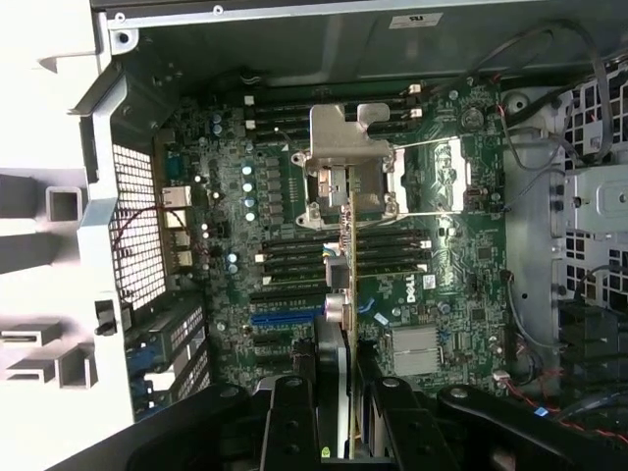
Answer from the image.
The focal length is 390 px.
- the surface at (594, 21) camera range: 0.252 metres
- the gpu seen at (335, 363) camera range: 0.137 metres
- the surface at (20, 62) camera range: 0.354 metres
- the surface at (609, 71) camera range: 0.308 metres
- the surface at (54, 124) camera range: 0.360 metres
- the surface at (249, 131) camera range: 0.335 metres
